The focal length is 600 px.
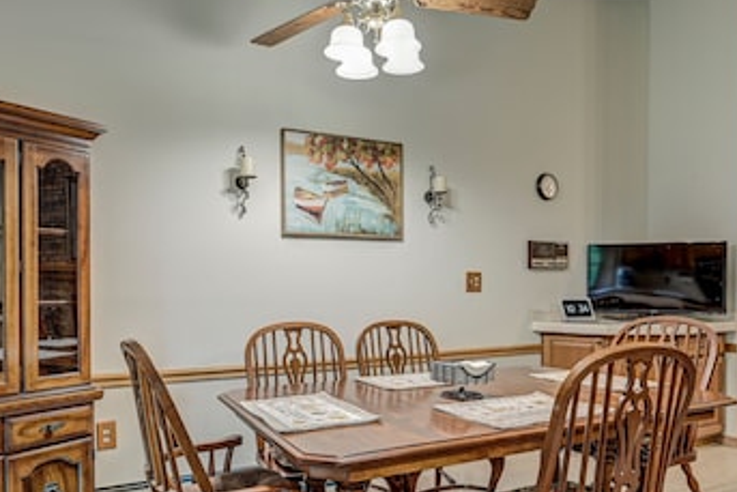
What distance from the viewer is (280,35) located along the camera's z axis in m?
2.50

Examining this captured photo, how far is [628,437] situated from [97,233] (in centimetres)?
249

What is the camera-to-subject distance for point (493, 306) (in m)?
4.19

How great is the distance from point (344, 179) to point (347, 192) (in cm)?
8

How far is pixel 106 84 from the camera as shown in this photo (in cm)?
299

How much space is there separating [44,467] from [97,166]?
4.73ft

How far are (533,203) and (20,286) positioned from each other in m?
3.34

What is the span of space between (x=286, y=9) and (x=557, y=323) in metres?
2.70

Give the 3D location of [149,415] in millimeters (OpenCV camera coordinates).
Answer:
(-606, 471, 1598)

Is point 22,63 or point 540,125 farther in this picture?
point 540,125

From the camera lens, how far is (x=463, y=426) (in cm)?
175

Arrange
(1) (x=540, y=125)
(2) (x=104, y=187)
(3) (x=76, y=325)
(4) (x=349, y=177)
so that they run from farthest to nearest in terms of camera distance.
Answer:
(1) (x=540, y=125), (4) (x=349, y=177), (2) (x=104, y=187), (3) (x=76, y=325)

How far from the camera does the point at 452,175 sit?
4067mm

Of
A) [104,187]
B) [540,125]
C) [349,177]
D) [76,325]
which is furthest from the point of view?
[540,125]

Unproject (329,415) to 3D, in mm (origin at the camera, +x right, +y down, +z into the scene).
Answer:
(-127, 548, 1882)

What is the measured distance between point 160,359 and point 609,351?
2328 mm

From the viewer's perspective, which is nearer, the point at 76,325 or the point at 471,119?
the point at 76,325

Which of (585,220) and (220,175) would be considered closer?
(220,175)

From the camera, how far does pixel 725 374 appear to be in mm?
4150

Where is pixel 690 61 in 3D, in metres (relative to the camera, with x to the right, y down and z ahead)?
(2.31, -1.31, 4.51)

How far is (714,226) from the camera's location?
431 centimetres

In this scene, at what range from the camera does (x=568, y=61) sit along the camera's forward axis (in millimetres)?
4565

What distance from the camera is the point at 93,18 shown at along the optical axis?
117 inches
